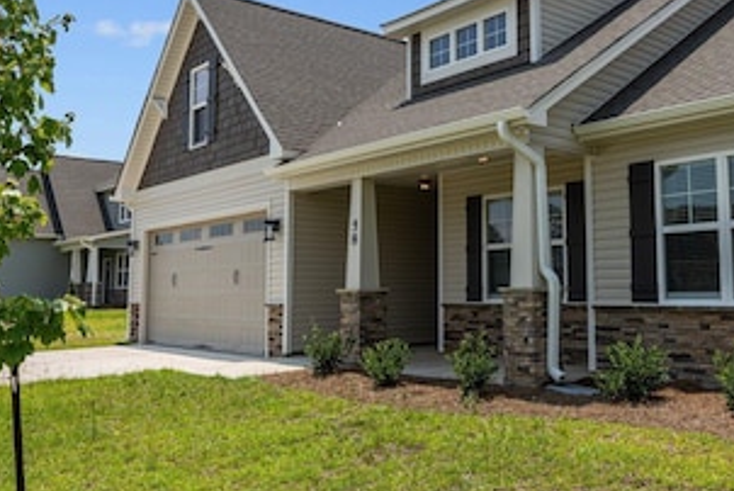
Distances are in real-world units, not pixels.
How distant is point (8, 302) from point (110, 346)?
14606 millimetres

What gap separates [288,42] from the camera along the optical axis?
17208 millimetres

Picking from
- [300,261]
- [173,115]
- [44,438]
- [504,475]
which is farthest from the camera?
[173,115]

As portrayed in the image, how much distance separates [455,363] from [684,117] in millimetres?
3875

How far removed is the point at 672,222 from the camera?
29.4 feet

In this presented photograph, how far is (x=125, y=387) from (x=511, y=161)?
6.14 meters

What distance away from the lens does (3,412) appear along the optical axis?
30.1 feet

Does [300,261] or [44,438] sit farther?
[300,261]

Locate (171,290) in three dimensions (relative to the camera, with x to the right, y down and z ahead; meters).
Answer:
(-4.18, 0.96, 17.95)

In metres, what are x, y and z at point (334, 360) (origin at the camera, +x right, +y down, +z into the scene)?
(-0.39, 1.57, 10.81)

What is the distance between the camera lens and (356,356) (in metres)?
11.6

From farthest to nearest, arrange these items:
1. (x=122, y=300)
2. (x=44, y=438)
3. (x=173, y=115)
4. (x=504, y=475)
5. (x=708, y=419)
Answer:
(x=122, y=300) > (x=173, y=115) > (x=44, y=438) > (x=708, y=419) > (x=504, y=475)

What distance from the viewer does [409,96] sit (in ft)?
44.3

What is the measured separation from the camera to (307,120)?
14662 millimetres

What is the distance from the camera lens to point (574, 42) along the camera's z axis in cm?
1114

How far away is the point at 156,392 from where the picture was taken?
988 centimetres

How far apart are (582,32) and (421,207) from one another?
527 cm

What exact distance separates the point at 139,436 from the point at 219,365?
4994mm

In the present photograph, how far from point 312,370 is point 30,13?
7.92 metres

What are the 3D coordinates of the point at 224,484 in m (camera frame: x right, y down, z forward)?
(-1.02, 1.80, 6.12)

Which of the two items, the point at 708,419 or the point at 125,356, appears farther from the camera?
the point at 125,356

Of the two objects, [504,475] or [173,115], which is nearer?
[504,475]

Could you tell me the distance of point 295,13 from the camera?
18.6 m
